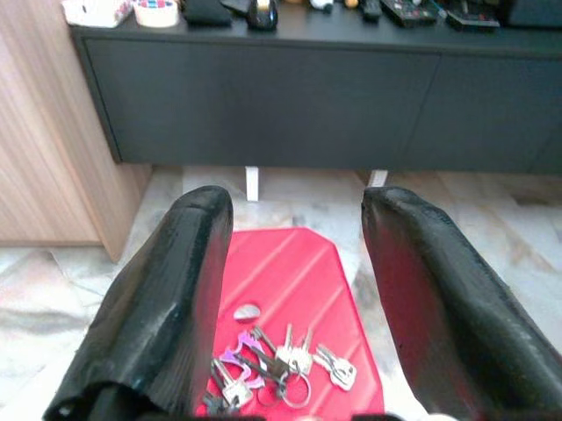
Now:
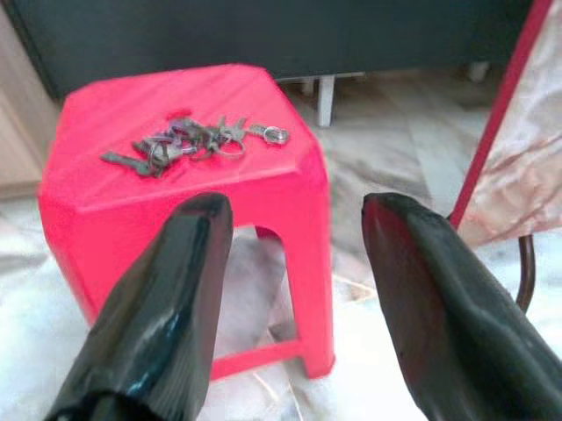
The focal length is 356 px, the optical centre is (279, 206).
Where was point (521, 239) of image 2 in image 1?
out of view
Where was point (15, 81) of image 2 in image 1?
[86, 156]
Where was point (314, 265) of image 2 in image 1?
out of view
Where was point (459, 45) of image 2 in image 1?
[527, 157]
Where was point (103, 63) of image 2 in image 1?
[167, 138]
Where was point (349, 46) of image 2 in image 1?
[411, 148]
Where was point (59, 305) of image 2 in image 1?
hidden
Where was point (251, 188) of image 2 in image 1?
out of view
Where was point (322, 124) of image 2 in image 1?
hidden
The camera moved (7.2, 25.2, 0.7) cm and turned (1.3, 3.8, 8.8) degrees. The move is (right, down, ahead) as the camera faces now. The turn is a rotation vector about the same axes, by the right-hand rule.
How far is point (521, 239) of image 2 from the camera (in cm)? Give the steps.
In image 1: out of view, so can't triangulate
Estimated depth: about 61.6 cm
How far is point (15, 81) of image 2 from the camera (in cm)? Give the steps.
In image 1: (86, 156)
Lens distortion: small
With the camera's turn undone = (86, 156) rotated by (-1.3, -3.8, -8.8) degrees = (50, 195)
Disparity in y = 195 - 81 = 114 px
Pixels from centre = 195 - 206 = -11 px
Depth = (focal length * move down - pixels from centre * move ahead) / disparity = (356 * 25.2 - (-11) * 0.7) / 114 = (8971.2 - (-7.7)) / 114 = 8978.9 / 114 = 78.8 cm
